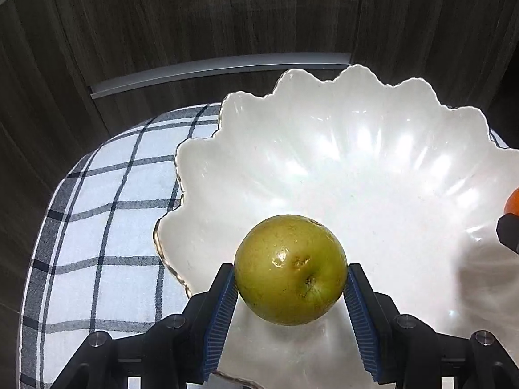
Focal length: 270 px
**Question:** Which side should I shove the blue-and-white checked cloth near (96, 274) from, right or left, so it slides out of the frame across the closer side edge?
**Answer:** right

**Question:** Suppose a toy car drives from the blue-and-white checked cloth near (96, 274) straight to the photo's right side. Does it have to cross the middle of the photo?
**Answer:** yes

